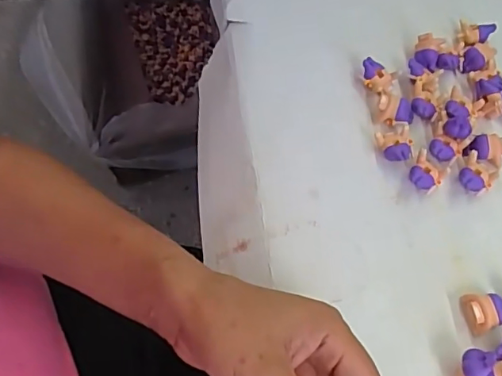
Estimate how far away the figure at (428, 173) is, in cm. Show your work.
Edges: (433, 159), (418, 189)
Physical size ≈ 2.5 cm
Size in the image = √((433 − 418)² + (189 − 159)²) = 34 px
Focal length ≈ 500 px
Depth = focal length × physical size ÷ size in the image = 500 × 2.5 ÷ 34 = 36.8 cm
